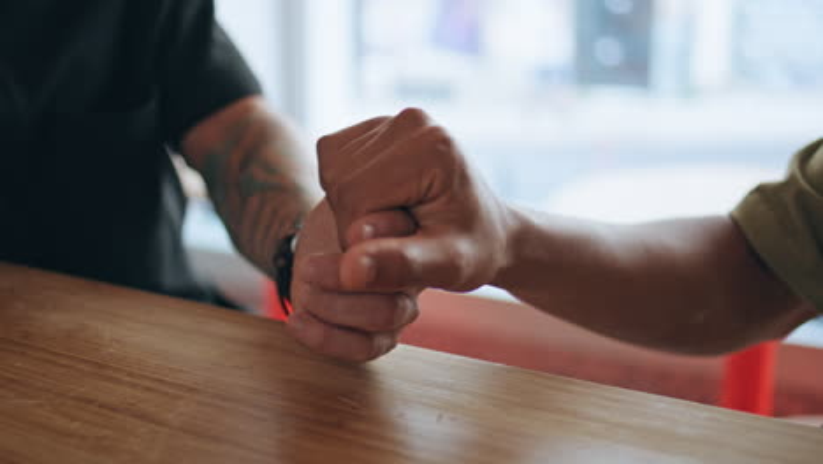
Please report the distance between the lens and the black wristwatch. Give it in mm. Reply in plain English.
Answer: Approximately 853 mm.
